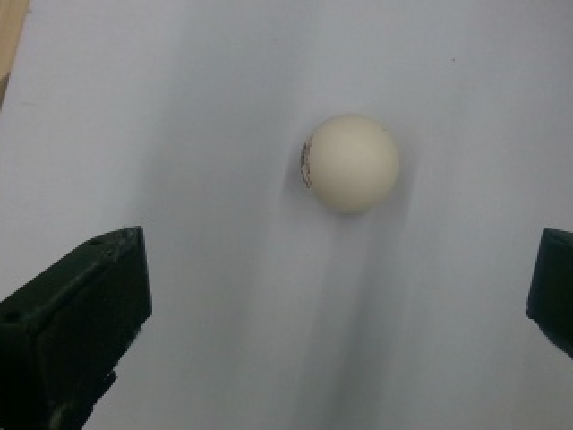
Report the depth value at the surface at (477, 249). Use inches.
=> 6.5 inches
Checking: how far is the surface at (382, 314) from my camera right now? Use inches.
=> 6.7 inches
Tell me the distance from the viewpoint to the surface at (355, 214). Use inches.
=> 7.0 inches
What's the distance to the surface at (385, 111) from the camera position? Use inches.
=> 7.1 inches
